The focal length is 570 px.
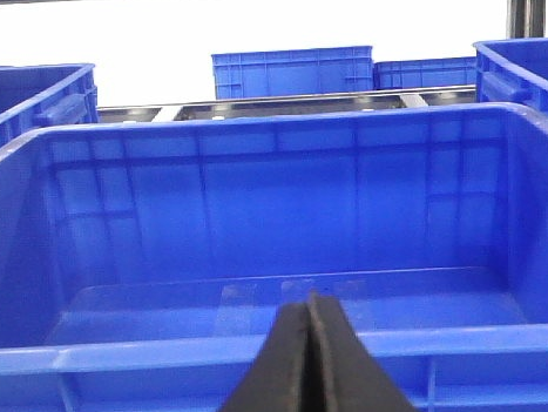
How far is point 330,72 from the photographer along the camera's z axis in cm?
146.4

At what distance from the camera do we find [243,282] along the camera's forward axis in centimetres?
54.8

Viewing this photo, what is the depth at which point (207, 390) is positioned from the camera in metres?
0.22

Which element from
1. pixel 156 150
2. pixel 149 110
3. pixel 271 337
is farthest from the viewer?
pixel 149 110

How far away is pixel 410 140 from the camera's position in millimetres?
490

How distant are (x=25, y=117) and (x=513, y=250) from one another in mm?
485

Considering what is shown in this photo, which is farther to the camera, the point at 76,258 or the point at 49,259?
the point at 76,258

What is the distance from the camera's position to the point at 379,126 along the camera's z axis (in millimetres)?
487

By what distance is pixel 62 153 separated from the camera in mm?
512

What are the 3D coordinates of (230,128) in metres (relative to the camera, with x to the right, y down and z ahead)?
(-0.037, -0.067, 0.495)

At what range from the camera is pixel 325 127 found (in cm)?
48.9

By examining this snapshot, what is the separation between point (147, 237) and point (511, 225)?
325mm

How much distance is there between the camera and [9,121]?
568mm

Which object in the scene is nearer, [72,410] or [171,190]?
[72,410]

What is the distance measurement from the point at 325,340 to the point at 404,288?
439mm

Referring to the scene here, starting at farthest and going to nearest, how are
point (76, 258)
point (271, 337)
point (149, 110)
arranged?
point (149, 110), point (76, 258), point (271, 337)

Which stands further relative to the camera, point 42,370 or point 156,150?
point 156,150

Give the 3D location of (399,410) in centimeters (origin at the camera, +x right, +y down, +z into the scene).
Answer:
(1.7, 2.7, 7.6)

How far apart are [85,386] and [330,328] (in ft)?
0.51

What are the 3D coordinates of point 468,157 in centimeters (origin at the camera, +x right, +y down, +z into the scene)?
(17.1, -4.2, 49.5)

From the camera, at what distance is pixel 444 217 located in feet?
1.70

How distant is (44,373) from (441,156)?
37.5cm

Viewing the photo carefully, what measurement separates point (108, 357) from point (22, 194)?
11.74 inches
